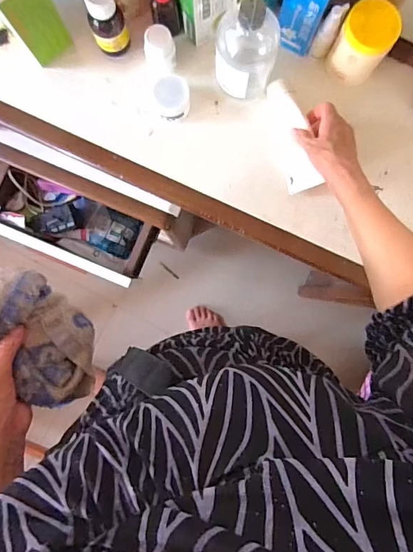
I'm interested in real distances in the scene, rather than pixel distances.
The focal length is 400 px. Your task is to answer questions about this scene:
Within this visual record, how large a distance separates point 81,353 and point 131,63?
0.41m

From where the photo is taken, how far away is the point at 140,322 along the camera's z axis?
133.7cm

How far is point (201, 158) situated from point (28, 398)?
384 millimetres

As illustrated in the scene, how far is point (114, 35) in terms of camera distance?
0.54 m

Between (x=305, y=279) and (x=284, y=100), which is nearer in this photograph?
(x=284, y=100)

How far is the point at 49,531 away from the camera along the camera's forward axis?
23.6cm

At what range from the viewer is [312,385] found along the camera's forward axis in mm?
280

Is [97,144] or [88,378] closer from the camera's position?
[88,378]

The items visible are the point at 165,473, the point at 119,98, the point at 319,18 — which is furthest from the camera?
the point at 119,98

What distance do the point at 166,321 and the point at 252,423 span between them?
3.659 ft

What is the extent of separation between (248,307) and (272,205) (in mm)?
796

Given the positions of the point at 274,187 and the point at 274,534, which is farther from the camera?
the point at 274,187

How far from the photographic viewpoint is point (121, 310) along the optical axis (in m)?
1.32

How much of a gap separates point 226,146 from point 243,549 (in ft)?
1.67

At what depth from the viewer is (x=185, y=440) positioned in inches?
9.88

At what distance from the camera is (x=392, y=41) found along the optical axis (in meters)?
0.50

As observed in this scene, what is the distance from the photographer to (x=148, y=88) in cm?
57.7

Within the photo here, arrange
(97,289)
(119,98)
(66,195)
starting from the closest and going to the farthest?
(119,98), (66,195), (97,289)

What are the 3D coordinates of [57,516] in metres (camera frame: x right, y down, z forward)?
(-0.085, 0.137, 0.242)

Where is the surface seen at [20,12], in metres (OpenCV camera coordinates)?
(-0.225, -0.319, 0.484)

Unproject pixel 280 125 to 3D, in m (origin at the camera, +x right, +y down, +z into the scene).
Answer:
(0.105, -0.215, 0.560)

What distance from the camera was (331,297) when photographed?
104.5 cm

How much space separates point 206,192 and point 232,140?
0.09m
